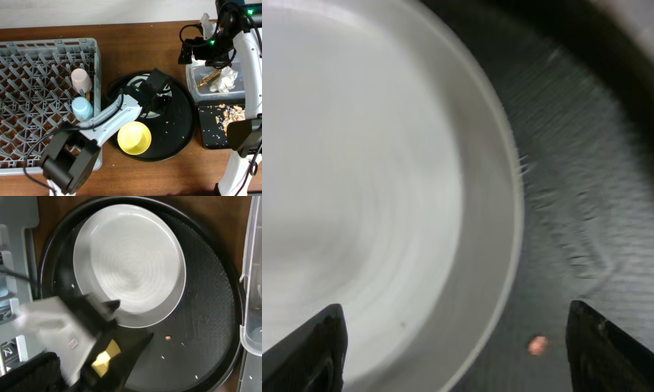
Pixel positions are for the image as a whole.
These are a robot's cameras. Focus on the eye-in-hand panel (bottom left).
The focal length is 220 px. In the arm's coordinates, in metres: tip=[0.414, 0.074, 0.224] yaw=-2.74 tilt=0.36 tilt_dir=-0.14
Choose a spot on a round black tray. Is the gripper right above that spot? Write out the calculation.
Round black tray: pixel (208, 331)
Spot straight below the gripper: (213, 272)
Gap right in the picture ≈ -0.001 m
Gap up in the picture ≈ -0.093 m
Picture right, in the arm's axes = (cos(yaw), sin(yaw)) = (cos(-2.74), sin(-2.74)) = (-0.920, -0.391)
Picture up, in the arm's axes = (-sin(yaw), cos(yaw)) = (0.391, -0.920)
Move = gap right * picture right + gap up * picture up = -0.001 * (-0.920, -0.391) + (-0.093) * (0.391, -0.920) = (-0.035, 0.086) m
New position = tip + move = (0.414, 0.074) + (-0.035, 0.086) = (0.379, 0.160) m
Length of the move = sqrt((-0.035)^2 + 0.086^2) = 0.093 m
Lined up (within 0.02 m)? 0.093 >= 0.02, so no
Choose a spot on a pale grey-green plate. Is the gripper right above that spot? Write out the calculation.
Pale grey-green plate: pixel (128, 259)
Spot straight below the gripper: (213, 272)
Gap right in the picture ≈ -0.132 m
Gap up in the picture ≈ 0.012 m
Picture right, in the arm's axes = (cos(yaw), sin(yaw)) = (cos(-2.74), sin(-2.74)) = (-0.920, -0.391)
Picture up, in the arm's axes = (-sin(yaw), cos(yaw)) = (0.391, -0.920)
Move = gap right * picture right + gap up * picture up = -0.132 * (-0.920, -0.391) + 0.012 * (0.391, -0.920) = (0.126, 0.041) m
New position = tip + move = (0.414, 0.074) + (0.126, 0.041) = (0.540, 0.115) m
Length of the move = sqrt(0.126^2 + 0.041^2) = 0.133 m
Lined up (within 0.02 m)? 0.133 >= 0.02, so no
